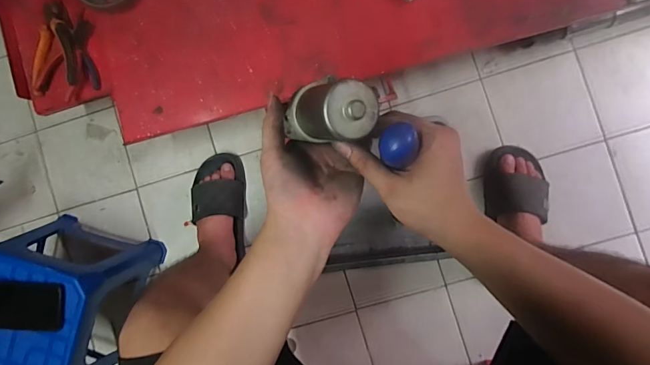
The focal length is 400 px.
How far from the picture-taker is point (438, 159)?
1.123 feet

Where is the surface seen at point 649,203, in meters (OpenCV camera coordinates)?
(0.677, 0.041, 0.931)

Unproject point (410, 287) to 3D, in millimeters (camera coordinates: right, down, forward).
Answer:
(186, 234, 937)

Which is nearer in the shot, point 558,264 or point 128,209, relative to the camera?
point 558,264

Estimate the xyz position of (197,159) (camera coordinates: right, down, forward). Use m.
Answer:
(-0.308, -0.055, 0.944)

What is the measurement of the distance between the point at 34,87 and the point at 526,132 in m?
1.02

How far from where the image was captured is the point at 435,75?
0.92 m

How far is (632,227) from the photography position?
92.8cm

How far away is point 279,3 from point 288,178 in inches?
19.33

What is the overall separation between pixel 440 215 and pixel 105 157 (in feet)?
2.74

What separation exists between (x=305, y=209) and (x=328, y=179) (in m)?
0.05

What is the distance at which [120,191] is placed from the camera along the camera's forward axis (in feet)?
3.01

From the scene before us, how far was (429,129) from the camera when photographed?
34.7 centimetres

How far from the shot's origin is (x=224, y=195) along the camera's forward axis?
2.823 ft

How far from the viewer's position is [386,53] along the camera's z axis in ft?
2.38

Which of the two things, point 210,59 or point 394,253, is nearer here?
point 210,59

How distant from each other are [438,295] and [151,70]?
75.8cm

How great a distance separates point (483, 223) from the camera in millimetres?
353

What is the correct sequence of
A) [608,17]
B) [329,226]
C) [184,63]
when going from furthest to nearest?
[608,17]
[184,63]
[329,226]

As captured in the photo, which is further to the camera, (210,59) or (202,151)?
(202,151)

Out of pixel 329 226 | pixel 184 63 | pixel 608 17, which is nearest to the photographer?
pixel 329 226

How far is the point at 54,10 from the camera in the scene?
68.8 centimetres

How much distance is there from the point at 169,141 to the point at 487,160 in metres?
0.70
